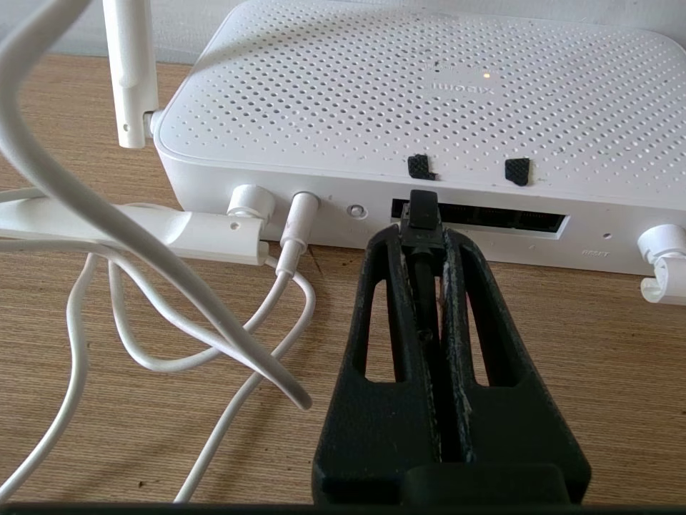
[request] the camera and the surface at (244,72) less than 4 inches apart? Reply YES or NO.
[reply] NO
[request] Camera distance of the surface at (653,28) (inches)? Digits only.
[reply] 7.9
[request] If I'm looking through this camera, how far away is the surface at (291,309) (inches)? Digits only.
[reply] 5.8
[request] Camera-wise, the surface at (624,448) or the surface at (49,276), which is closer?
[reply] surface at (624,448)
[request] How far is the surface at (291,309) from the surface at (49,276) (inches)? Digits only.
[reply] 3.0
[request] quick q: the surface at (271,66) under 9 inches from the cam? Reply YES or NO.
[reply] YES
[request] 10 inches: is the surface at (336,330) farther than that from the camera? Reply YES or NO.
[reply] NO
